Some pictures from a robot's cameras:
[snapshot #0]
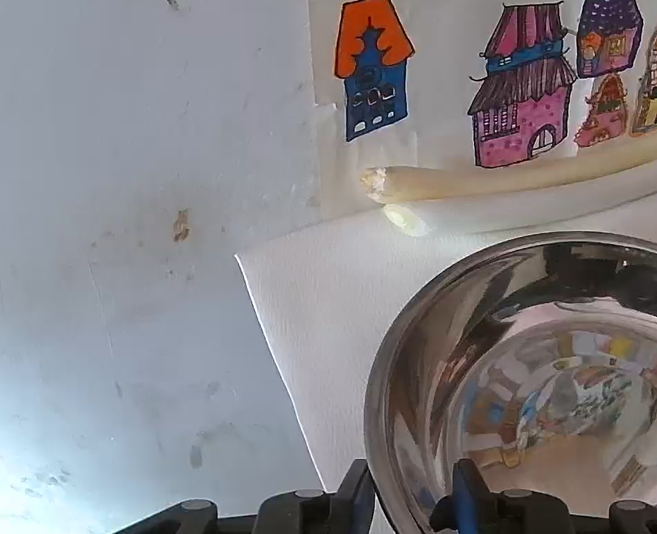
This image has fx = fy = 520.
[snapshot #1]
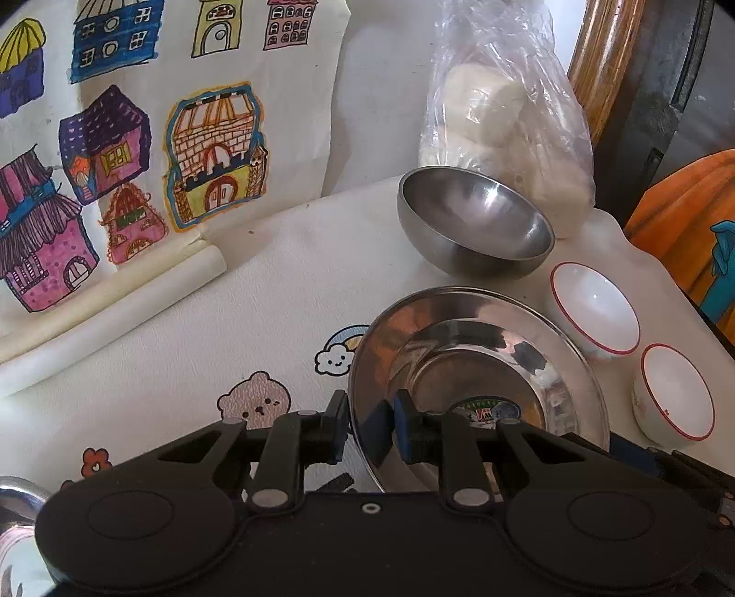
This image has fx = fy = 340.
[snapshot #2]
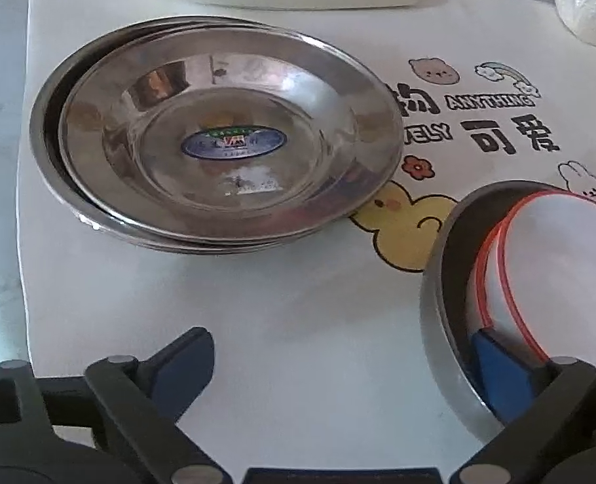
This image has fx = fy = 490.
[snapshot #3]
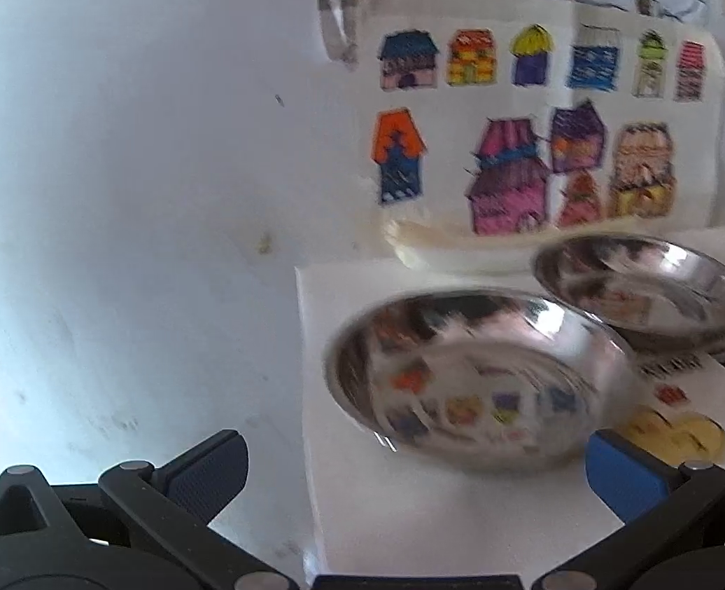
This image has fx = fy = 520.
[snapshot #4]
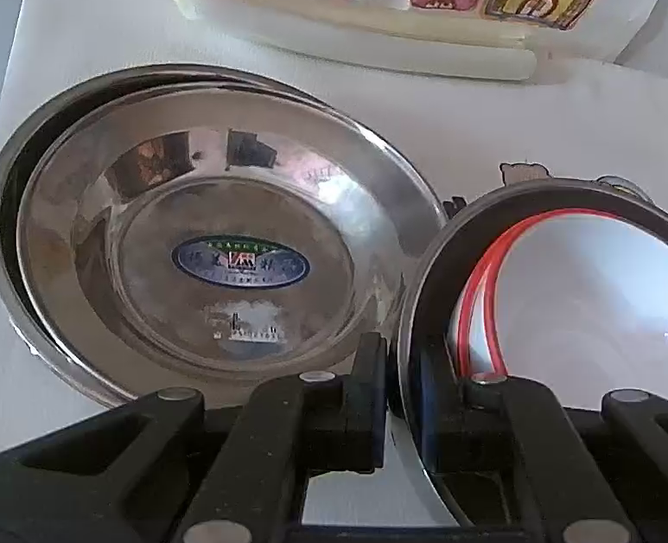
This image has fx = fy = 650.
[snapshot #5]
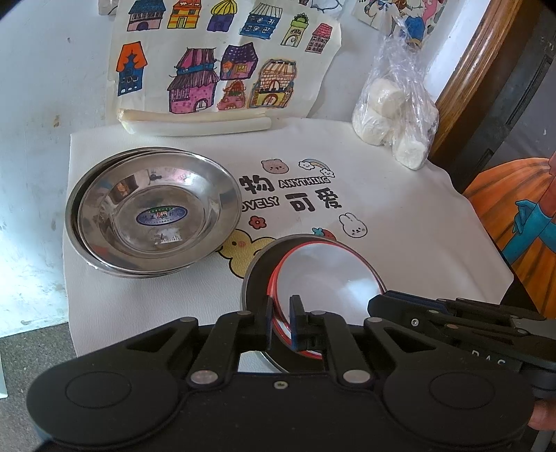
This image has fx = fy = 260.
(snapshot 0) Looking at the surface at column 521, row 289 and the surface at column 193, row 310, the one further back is the surface at column 193, row 310.
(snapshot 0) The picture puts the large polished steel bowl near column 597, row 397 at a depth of 17 cm.
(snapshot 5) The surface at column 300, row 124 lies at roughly 45 cm from the camera.
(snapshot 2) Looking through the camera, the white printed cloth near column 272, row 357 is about 18 cm away.
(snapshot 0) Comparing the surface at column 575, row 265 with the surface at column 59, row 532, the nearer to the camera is the surface at column 575, row 265.
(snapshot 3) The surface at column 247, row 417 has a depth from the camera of 52 cm.
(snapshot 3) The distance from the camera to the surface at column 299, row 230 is 44 cm.
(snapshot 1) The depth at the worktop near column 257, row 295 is 21 cm.
